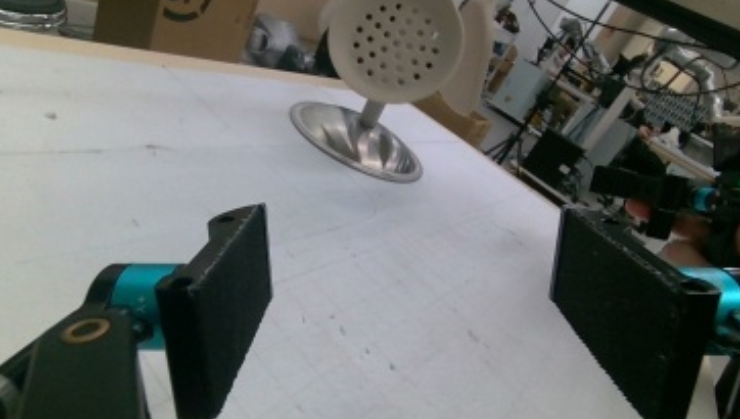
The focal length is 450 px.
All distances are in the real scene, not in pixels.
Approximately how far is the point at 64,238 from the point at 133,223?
0.032 m

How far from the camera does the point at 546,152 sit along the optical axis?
3007mm

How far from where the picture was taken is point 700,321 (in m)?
0.065

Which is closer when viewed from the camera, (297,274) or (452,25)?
(297,274)

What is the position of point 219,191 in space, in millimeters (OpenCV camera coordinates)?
(-94, -11, 276)

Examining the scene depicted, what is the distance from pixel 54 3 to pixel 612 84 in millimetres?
3311

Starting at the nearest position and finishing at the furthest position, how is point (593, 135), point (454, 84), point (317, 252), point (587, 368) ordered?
1. point (317, 252)
2. point (587, 368)
3. point (454, 84)
4. point (593, 135)

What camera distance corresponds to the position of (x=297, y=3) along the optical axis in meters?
2.993

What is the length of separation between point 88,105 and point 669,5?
1.109 metres

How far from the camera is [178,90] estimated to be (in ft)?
1.193

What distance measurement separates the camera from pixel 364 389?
0.201 metres

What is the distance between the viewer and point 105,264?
0.626 feet

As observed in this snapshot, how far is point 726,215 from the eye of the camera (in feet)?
1.064

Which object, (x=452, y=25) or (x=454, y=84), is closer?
(x=452, y=25)

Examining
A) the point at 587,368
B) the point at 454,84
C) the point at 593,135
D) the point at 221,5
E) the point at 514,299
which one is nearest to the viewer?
the point at 587,368

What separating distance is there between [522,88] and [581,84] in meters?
1.180

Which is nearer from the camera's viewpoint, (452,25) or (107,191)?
(107,191)

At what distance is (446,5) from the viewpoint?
13.73 inches

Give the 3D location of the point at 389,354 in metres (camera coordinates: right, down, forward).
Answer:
(0.010, 0.074, 0.226)

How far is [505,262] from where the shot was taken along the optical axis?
15.08 inches

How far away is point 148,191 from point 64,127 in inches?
2.63

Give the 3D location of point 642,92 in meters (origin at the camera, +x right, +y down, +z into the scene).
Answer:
(1.869, -0.798, 3.027)
